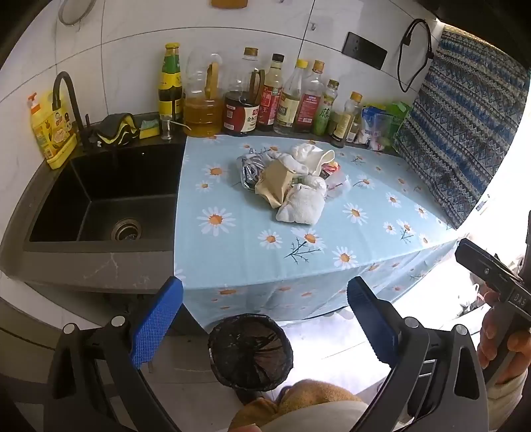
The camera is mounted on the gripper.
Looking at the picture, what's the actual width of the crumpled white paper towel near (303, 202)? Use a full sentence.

The crumpled white paper towel near (303, 202) has a width of 7.5cm.

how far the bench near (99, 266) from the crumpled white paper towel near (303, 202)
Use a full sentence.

The bench near (99, 266) and the crumpled white paper towel near (303, 202) sit about 38.3cm from each other.

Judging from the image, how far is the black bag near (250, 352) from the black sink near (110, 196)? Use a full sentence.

Measured in 3D, the distance from the black bag near (250, 352) to the black sink near (110, 196) is 72.4cm.

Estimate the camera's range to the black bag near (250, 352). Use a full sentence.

The distance between the lens and the black bag near (250, 352) is 61.7cm.

